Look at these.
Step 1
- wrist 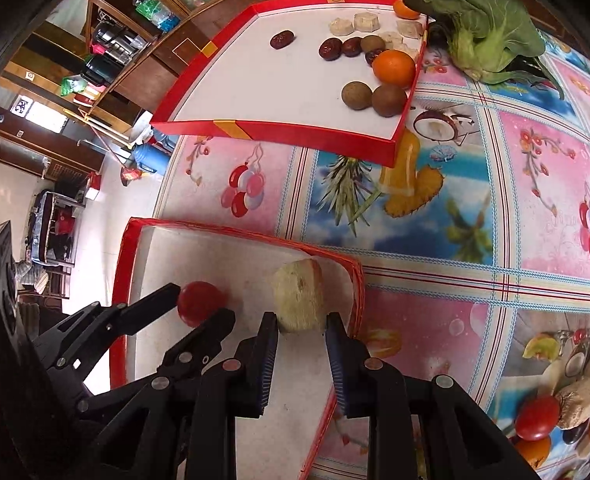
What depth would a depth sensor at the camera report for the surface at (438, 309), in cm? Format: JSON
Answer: {"value_cm": 12}
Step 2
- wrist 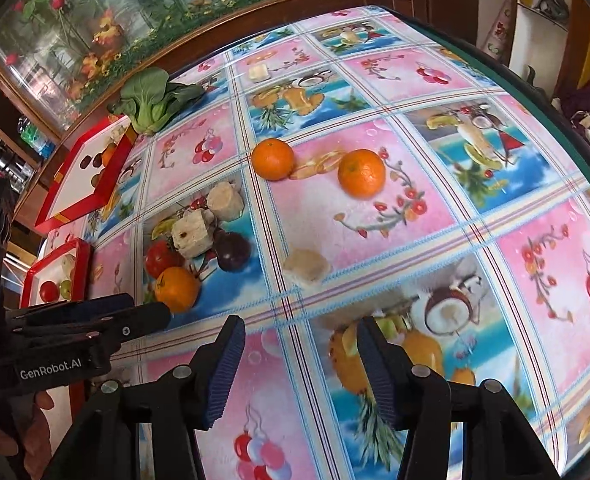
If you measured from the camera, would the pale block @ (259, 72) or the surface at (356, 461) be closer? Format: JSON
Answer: {"value": "surface at (356, 461)"}
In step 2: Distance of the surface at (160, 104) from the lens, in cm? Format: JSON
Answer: {"value_cm": 32}
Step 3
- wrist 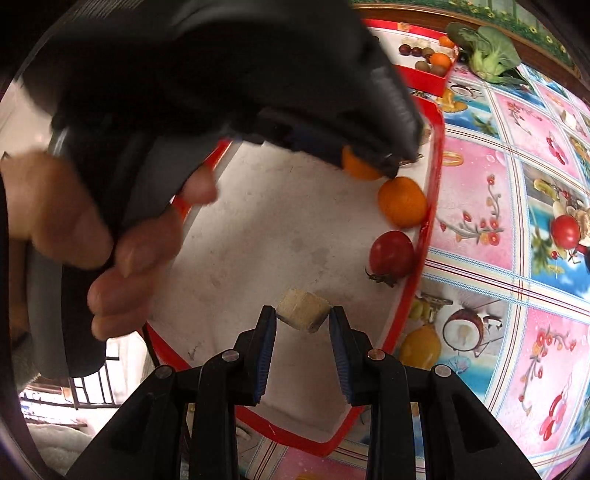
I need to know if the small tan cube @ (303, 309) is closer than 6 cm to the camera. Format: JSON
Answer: {"value": false}
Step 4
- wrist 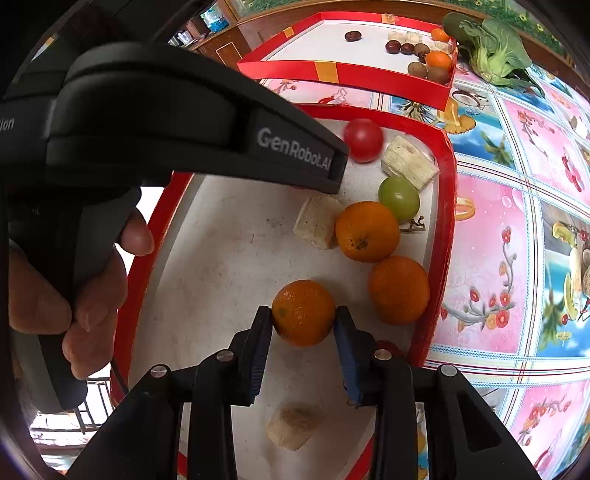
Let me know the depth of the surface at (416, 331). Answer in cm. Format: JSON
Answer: {"value_cm": 11}
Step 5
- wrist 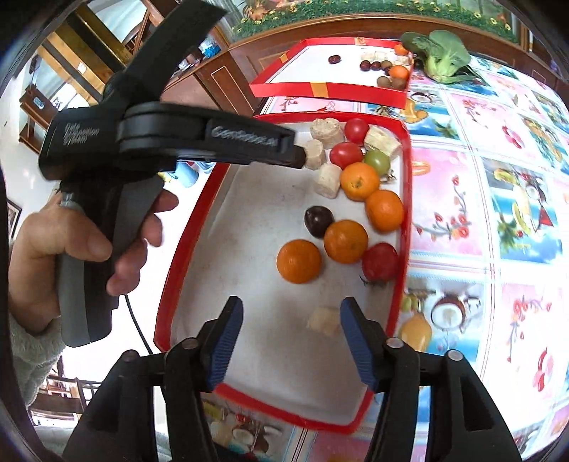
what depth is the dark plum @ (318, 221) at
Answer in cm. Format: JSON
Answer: {"value_cm": 18}
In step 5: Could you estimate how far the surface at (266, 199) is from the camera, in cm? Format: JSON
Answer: {"value_cm": 23}
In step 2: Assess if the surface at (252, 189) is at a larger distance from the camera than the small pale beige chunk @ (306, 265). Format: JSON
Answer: {"value": true}
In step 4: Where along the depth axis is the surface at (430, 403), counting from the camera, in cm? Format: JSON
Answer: {"value_cm": 6}
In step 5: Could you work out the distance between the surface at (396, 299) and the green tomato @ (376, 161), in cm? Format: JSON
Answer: {"value_cm": 13}
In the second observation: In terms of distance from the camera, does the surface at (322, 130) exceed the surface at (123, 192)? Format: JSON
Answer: {"value": false}
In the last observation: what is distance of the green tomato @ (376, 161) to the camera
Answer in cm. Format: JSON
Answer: {"value_cm": 19}
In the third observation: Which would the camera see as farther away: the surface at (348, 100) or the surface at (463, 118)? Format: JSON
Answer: {"value": "surface at (463, 118)"}
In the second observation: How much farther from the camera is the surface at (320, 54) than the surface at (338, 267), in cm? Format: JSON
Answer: {"value_cm": 15}
